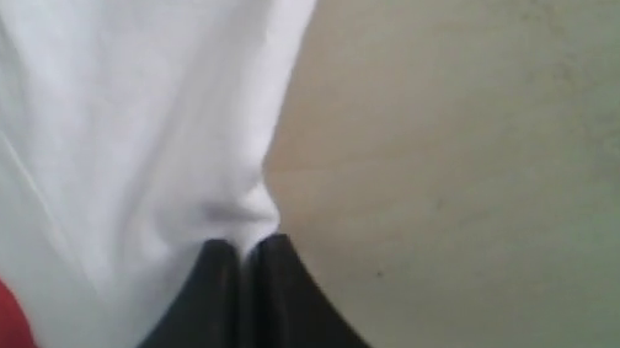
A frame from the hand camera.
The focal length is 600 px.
the cloth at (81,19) left-right offset from the fingertips (cm; count left as positive) = 3.8
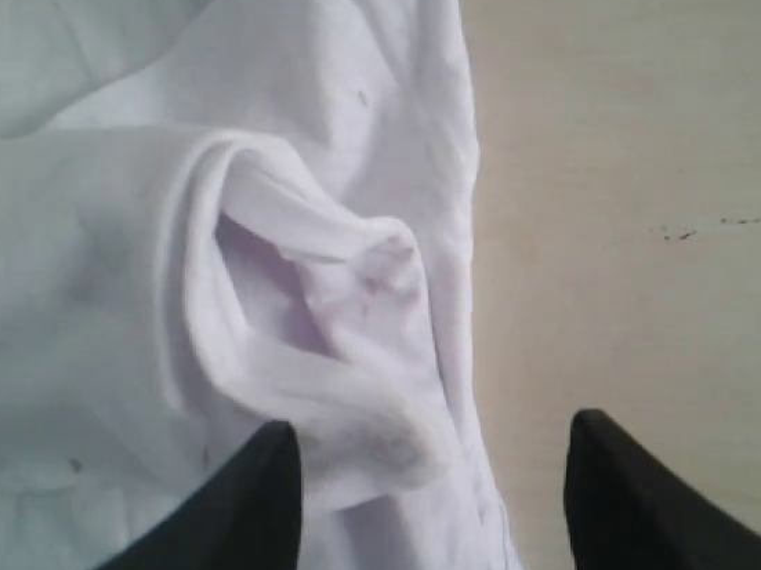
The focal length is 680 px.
the cloth at (231,235) left-right offset from the fingertips (cm; use signs: + is left) = 5.1
